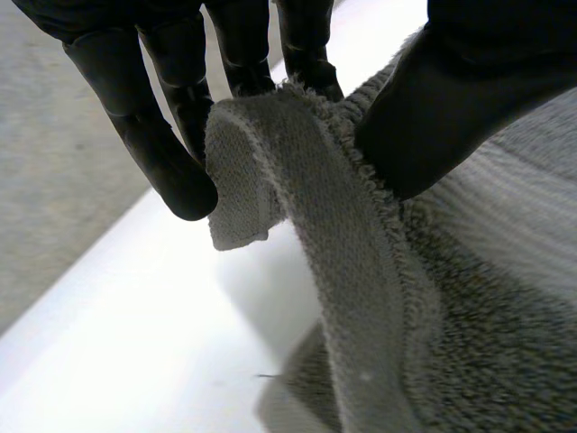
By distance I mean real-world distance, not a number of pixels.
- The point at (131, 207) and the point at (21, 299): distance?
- A straight line from the point at (131, 207) to the point at (21, 299) would be 0.180 m long.
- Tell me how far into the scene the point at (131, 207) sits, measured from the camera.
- The camera is separated from the point at (131, 207) by 0.499 m.
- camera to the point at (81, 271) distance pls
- From the viewpoint of this photo, the point at (81, 271) is 0.440 m away.
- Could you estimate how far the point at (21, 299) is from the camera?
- Looking through the camera, the point at (21, 299) is about 0.458 m away.
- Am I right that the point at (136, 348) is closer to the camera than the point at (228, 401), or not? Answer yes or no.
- no
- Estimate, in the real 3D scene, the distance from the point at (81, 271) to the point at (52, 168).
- distance from the point at (81, 271) to the point at (52, 168) is roughly 0.134 m
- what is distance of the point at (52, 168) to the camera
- The point at (52, 168) lies at roughly 0.441 m from the camera.
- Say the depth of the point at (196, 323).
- The distance from the camera to the point at (196, 323) is 0.228 m.
